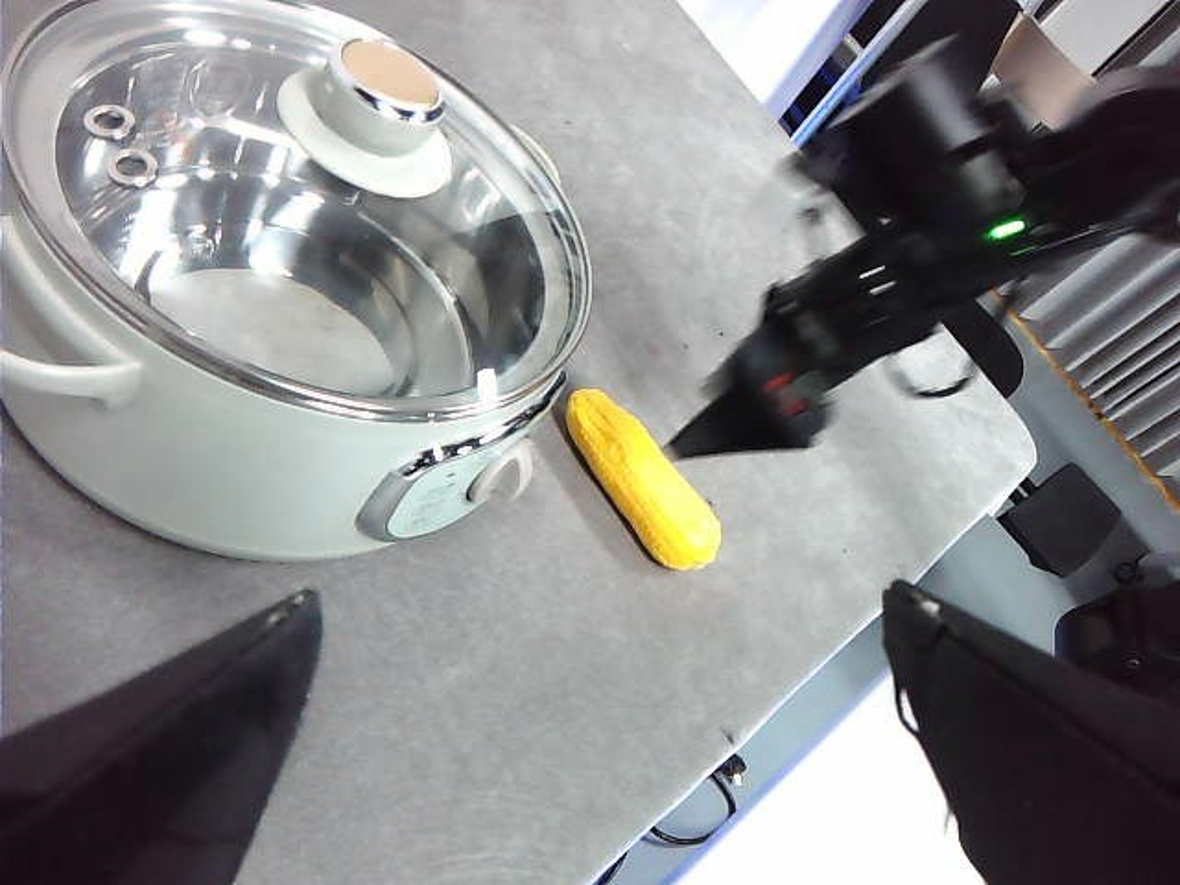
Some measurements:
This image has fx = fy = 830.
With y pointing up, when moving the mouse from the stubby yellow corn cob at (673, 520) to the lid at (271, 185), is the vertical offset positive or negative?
positive
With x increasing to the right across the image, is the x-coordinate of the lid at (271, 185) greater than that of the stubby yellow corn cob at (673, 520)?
no
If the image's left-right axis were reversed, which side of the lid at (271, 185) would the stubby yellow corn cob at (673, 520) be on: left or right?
left
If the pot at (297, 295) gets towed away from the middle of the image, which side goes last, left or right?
right
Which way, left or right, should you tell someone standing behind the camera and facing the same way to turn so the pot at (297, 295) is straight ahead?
left
